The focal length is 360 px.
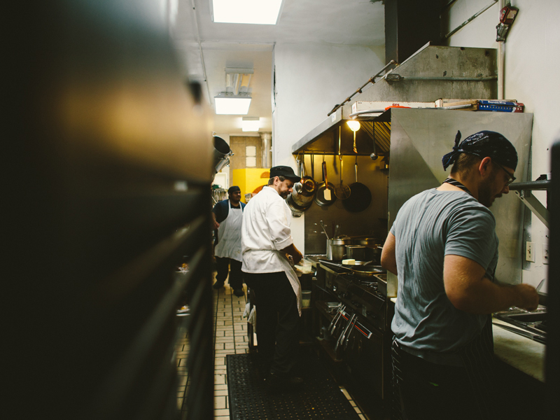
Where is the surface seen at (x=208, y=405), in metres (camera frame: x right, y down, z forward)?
(-0.17, 0.45, 0.84)

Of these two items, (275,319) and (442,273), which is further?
(275,319)

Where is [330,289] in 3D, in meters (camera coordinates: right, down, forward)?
(0.43, 0.69, 3.15)

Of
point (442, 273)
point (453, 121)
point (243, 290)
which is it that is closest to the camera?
point (442, 273)

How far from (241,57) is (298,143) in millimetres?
1927

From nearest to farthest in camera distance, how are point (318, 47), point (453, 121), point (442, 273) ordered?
point (442, 273) < point (453, 121) < point (318, 47)

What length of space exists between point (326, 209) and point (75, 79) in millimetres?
4273

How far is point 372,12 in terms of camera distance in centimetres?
382

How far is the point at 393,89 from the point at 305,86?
6.49 ft

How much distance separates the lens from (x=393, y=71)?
2.68m

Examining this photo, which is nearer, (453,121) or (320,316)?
(453,121)

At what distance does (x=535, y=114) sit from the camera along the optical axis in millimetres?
2226

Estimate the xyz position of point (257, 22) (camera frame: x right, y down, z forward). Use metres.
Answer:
(-0.24, -1.95, 3.77)

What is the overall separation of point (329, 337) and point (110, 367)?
3.13 m

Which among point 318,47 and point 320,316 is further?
point 318,47

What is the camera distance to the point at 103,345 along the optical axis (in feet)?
0.78

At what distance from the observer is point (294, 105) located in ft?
14.6

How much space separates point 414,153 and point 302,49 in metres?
2.88

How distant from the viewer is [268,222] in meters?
2.81

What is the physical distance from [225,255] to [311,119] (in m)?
2.30

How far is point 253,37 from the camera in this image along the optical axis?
441 cm

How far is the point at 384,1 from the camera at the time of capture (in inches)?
140

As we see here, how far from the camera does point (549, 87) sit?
6.96 feet
